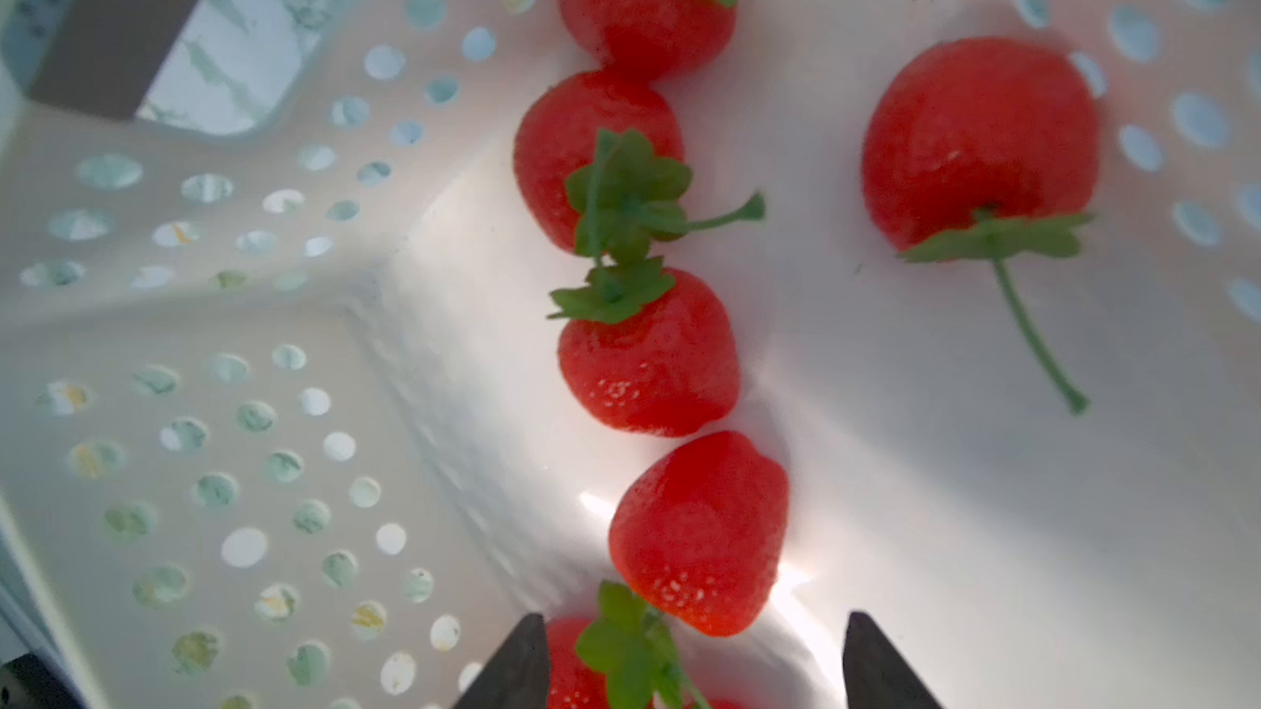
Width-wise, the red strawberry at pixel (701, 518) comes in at 4.0 cm.
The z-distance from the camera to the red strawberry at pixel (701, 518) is 12.5 cm.
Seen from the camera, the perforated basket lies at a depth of 15.7 cm.
